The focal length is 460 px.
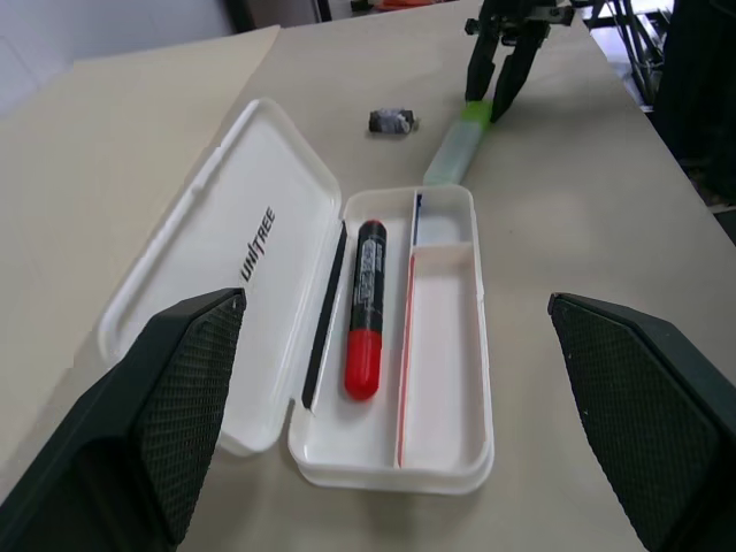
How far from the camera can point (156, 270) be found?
0.491 feet

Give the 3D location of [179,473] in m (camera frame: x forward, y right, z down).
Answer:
(0.068, -0.028, 0.030)

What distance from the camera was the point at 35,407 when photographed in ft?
0.82

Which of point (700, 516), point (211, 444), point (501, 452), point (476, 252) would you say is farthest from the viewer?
point (476, 252)

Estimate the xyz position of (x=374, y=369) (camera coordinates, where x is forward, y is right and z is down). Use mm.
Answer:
(216, 4, 44)

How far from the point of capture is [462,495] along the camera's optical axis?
0.569 ft

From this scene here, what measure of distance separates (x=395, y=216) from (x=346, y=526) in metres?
0.19

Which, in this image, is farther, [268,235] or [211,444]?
[268,235]

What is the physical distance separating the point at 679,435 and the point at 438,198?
0.810ft

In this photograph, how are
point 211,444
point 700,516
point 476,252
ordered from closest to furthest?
point 700,516
point 211,444
point 476,252

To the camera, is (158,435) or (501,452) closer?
(158,435)

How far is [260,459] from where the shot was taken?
0.668 ft

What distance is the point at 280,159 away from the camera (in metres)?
0.24

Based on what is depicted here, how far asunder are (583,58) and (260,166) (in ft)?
1.20

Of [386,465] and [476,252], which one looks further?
[476,252]

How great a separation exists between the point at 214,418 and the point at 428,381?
0.471ft

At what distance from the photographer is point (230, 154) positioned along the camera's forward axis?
0.673 feet

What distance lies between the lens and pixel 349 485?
18.7 centimetres

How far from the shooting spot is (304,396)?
0.708 ft

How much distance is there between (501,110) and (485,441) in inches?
10.78

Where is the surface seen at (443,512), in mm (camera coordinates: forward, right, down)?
(171, 29, 90)

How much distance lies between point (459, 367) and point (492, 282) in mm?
61

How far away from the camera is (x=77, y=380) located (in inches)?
10.21
